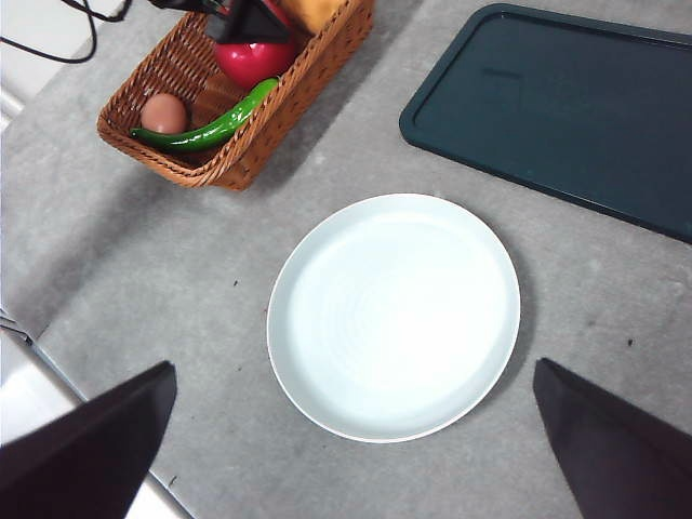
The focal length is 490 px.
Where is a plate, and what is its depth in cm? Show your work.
Pixel: (393, 319)
Edges: (301, 410), (486, 225)
Span in the image = √((486 - 301)² + (410 - 225)²) = 262 px
Actual span ≈ 18.5 cm
Depth = focal length × actual span / span in the image = 490 × 18.5 / 262 = 34.6 cm
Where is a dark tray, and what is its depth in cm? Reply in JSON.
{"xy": [570, 107], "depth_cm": 38.3}
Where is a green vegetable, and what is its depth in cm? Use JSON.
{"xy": [220, 130], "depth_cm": 46.5}
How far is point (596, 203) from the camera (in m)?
0.338
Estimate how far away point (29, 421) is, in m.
0.440
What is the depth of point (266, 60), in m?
0.468
